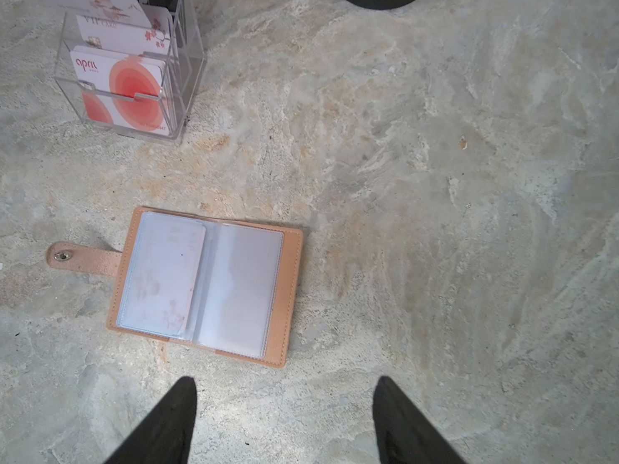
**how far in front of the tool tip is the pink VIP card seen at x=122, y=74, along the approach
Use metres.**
0.212

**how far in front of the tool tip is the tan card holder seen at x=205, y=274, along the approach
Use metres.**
0.143

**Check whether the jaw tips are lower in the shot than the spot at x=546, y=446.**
no

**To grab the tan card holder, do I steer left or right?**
left

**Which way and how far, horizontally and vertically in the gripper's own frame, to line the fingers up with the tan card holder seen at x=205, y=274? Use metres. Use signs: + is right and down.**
(-0.068, 0.058)

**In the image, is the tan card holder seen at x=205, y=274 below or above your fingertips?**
above

